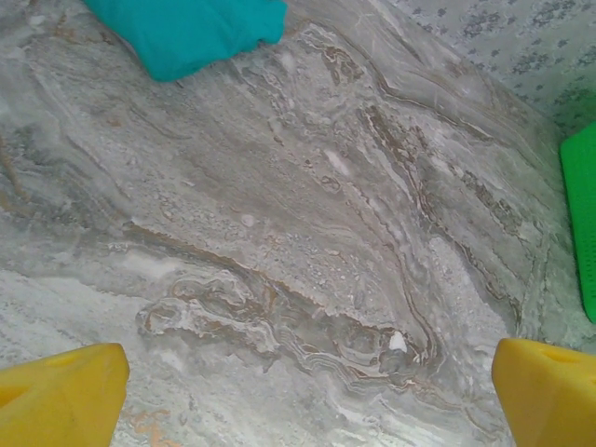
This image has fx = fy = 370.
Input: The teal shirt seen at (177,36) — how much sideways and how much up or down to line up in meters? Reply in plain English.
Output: Move 0.10 meters to the left and 0.08 meters up.
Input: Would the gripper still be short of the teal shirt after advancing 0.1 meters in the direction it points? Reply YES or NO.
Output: YES
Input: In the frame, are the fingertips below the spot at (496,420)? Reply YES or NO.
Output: NO.
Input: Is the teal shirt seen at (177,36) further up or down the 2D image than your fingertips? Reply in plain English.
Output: The teal shirt seen at (177,36) is further up in the 2D image.
